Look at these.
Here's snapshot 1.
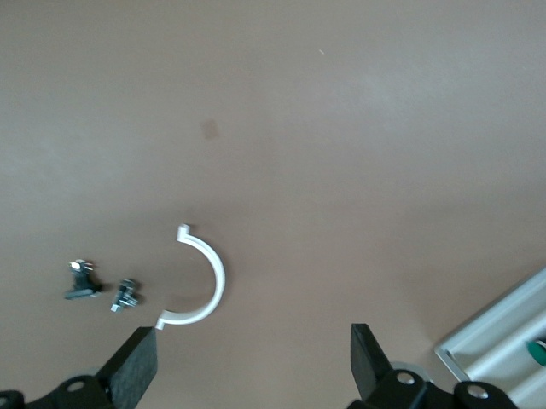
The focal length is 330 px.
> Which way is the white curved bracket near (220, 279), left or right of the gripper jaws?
For the white curved bracket near (220, 279), it's left.
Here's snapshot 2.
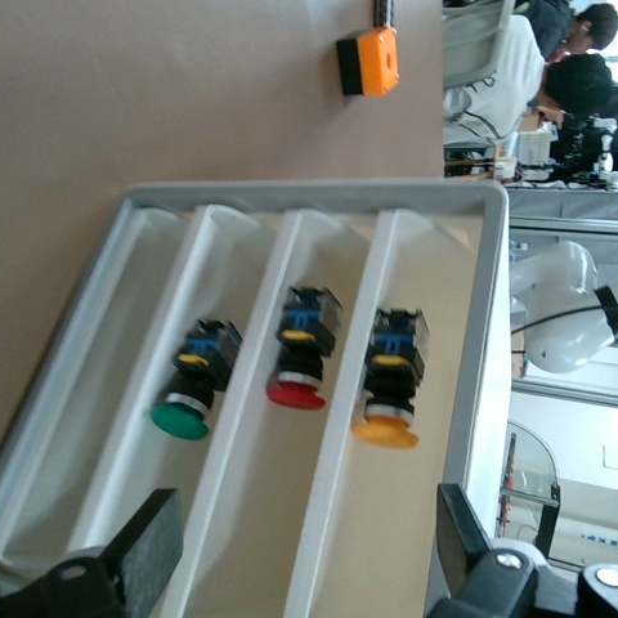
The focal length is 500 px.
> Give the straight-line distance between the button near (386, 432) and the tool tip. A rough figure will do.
Distance is 112 millimeters.
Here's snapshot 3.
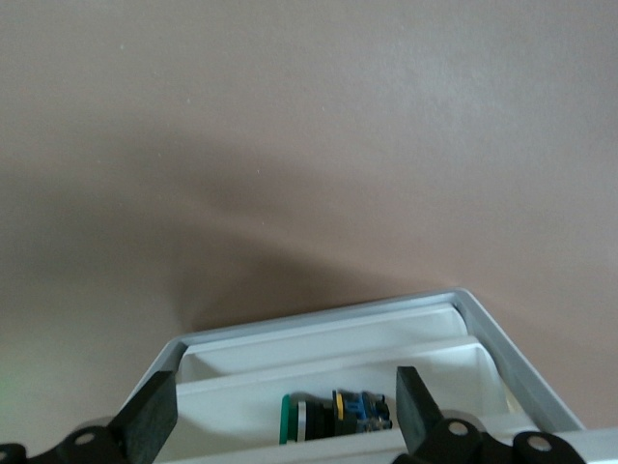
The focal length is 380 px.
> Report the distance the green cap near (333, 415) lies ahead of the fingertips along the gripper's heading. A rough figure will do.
87 millimeters forward.
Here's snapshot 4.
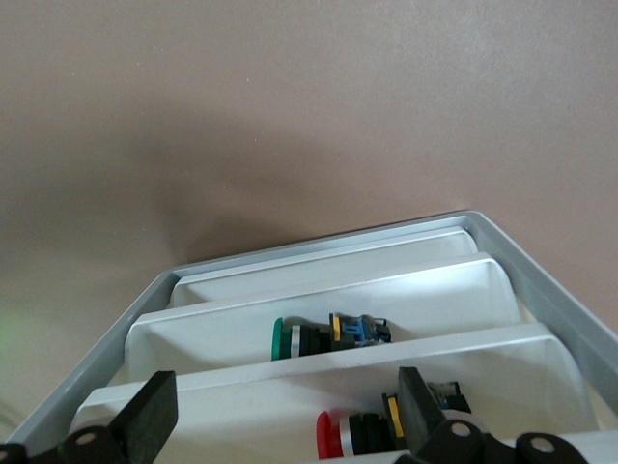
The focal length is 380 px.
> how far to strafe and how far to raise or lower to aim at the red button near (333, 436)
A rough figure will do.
21 millimeters right and 37 millimeters down to line up with the red button near (333, 436).
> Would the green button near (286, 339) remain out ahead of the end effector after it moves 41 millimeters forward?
yes
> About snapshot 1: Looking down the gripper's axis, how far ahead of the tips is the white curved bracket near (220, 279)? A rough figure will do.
About 403 millimeters.
